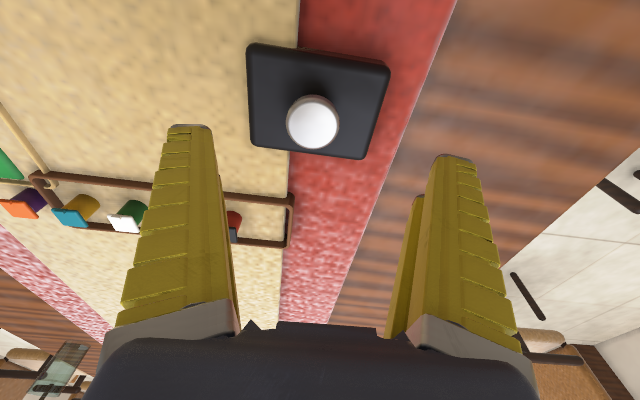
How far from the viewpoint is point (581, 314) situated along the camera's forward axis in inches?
90.52

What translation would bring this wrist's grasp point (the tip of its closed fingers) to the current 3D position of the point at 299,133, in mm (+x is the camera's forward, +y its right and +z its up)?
(50, -19, 37)

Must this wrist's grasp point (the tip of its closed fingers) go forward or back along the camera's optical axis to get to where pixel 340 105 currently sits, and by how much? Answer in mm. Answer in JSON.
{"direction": "forward", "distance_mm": 62}

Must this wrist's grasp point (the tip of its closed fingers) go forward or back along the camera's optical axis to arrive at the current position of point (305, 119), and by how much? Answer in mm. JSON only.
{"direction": "forward", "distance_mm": 42}

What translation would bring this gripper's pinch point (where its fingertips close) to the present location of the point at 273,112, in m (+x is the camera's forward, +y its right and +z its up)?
(0.067, -0.043, 0.060)

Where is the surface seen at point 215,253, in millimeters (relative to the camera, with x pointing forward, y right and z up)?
(70, -30, -16)

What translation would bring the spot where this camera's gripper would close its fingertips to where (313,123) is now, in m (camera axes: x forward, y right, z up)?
(0.044, -0.007, 0.043)

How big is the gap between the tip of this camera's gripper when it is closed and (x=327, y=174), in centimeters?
14.2

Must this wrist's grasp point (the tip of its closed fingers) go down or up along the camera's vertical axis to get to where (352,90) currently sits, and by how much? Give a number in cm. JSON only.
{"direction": "up", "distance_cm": 7.4}

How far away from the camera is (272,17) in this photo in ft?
0.582

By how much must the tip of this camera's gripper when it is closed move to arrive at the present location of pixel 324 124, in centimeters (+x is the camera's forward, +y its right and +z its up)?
(4.5, 0.2, 4.3)

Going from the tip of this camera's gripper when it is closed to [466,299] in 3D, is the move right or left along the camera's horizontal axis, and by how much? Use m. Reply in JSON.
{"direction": "right", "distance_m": 0.039}

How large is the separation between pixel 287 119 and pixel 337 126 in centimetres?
4.0

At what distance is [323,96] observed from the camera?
0.203 m

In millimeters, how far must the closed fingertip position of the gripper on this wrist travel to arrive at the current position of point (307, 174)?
143

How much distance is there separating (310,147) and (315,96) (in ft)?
0.135

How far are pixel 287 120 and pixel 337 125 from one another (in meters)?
0.040

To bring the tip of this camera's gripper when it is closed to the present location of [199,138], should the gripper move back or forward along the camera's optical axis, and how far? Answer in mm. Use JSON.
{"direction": "back", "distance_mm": 31}

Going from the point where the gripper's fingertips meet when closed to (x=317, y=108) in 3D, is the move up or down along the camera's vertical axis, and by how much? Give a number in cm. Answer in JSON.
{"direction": "up", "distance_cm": 5.2}

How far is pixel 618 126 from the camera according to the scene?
26.8 cm
